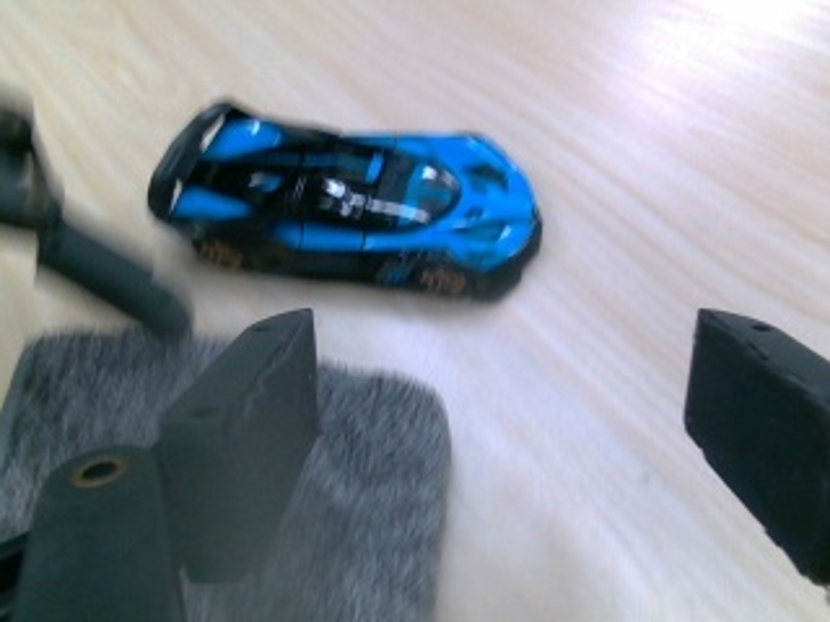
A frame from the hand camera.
Input: In the image, should the cloth at pixel [377, 506] move up or down to reach the car?
Output: up
Input: Check this for me: is the car wider than 0.03m? True or false?
Output: true
